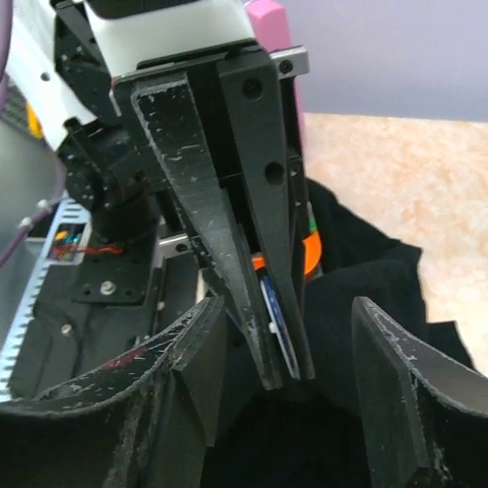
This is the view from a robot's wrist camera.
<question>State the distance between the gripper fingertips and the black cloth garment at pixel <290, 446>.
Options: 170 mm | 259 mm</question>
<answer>259 mm</answer>
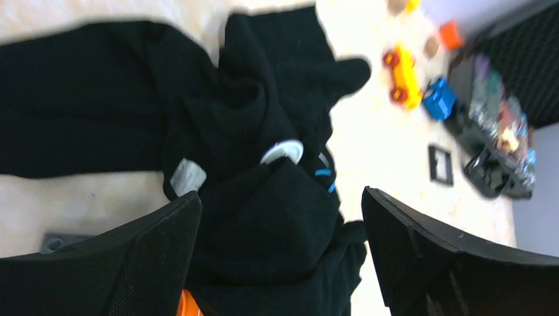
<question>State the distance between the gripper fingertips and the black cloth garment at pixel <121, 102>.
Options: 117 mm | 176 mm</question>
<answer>176 mm</answer>
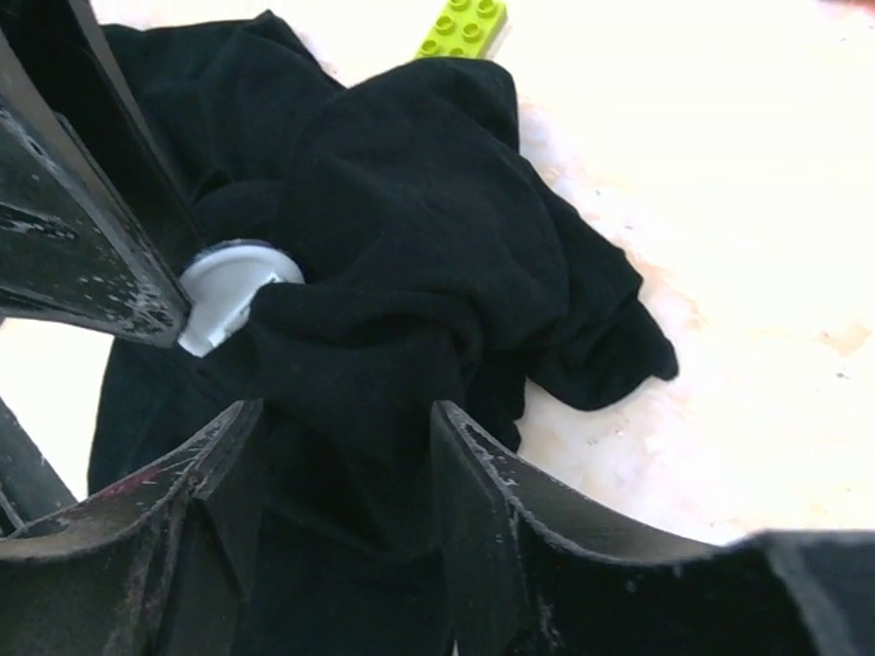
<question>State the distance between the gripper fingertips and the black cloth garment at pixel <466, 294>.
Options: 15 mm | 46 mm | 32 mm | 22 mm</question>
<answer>46 mm</answer>
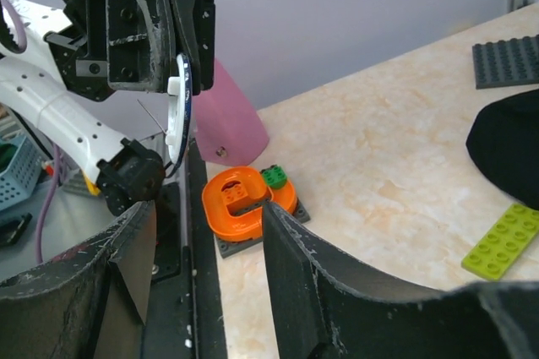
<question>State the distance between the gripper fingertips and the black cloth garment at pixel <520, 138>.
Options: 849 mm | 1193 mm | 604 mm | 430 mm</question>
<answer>430 mm</answer>
